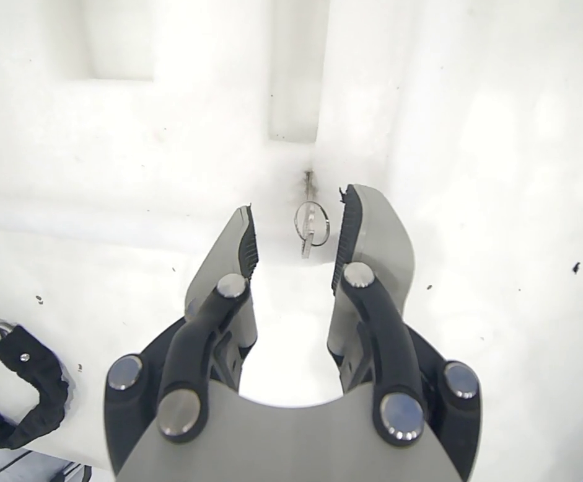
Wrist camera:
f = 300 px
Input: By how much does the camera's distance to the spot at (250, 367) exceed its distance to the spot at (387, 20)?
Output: 13.1 centimetres, approximately.
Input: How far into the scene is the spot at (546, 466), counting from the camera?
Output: The depth is 27.7 centimetres.
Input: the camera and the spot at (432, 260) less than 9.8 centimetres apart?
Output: no
